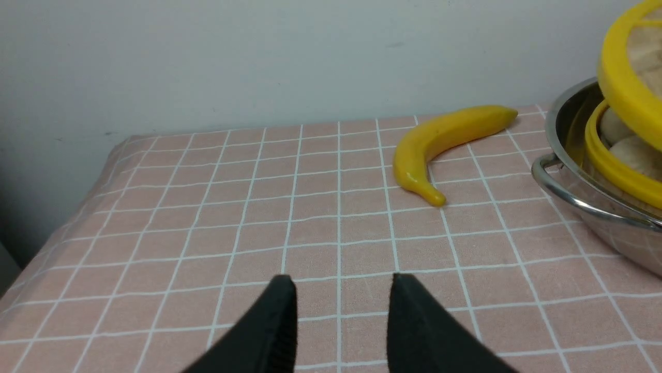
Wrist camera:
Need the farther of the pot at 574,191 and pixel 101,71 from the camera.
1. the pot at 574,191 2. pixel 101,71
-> 2.
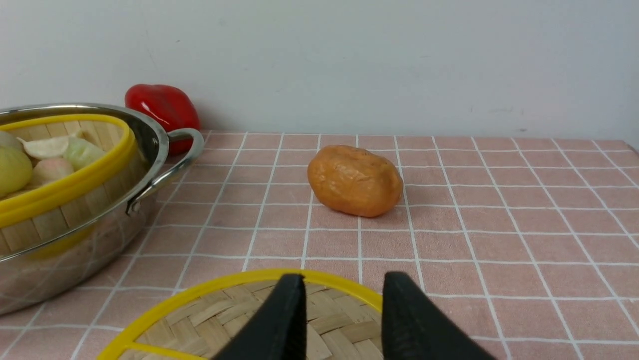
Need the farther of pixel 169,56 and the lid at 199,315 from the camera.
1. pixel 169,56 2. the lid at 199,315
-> 1.
